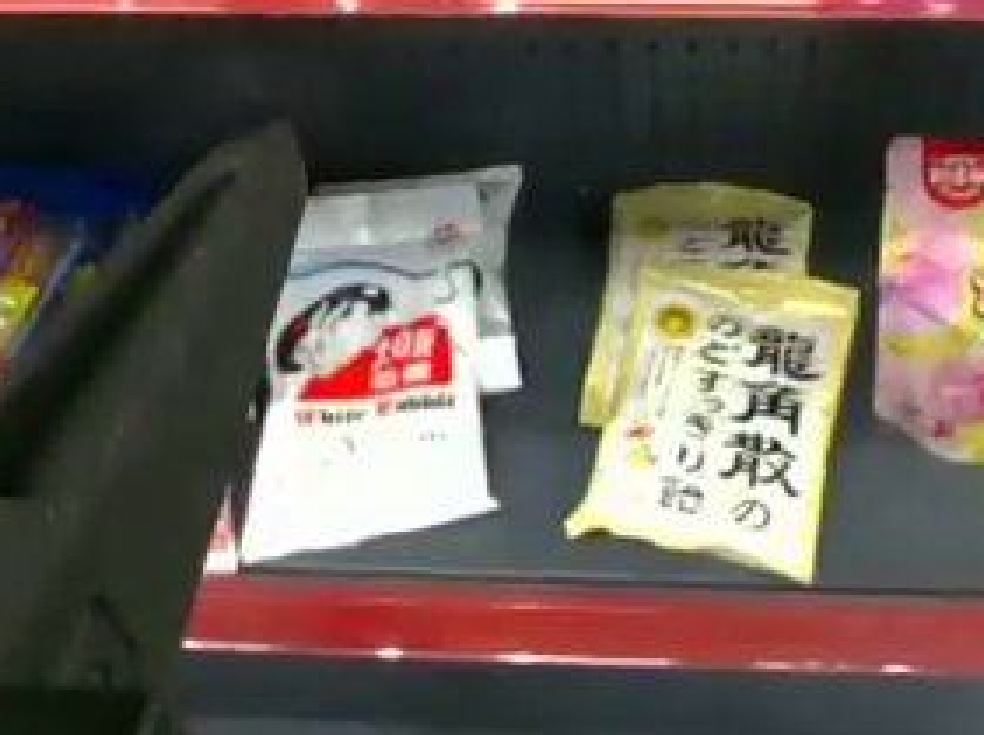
(1) Do you know how wide the yellow pouch seen at (712, 453) is? In millimeters, please.
Solution: 122
(2) How far off is the yellow pouch seen at (712, 453) from whoever took this picture? In millimeters, please.
Solution: 632
